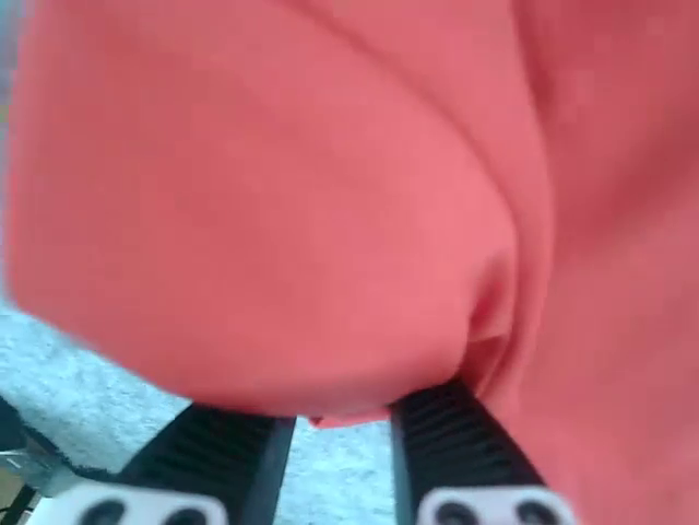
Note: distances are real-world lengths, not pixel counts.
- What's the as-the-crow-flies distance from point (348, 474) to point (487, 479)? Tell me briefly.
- It comes to 9.8 centimetres.
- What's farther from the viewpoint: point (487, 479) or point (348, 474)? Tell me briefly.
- Point (348, 474), it's more distant.
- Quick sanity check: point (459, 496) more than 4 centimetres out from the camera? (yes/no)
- yes
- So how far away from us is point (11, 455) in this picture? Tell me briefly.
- That's 19.5 centimetres.
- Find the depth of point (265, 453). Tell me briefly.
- Roughly 8.8 centimetres from the viewpoint.
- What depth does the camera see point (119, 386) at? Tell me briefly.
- That's 15.3 centimetres.
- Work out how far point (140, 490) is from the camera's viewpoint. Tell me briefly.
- Approximately 7.5 centimetres.
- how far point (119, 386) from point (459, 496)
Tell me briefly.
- Roughly 11.8 centimetres in a straight line.
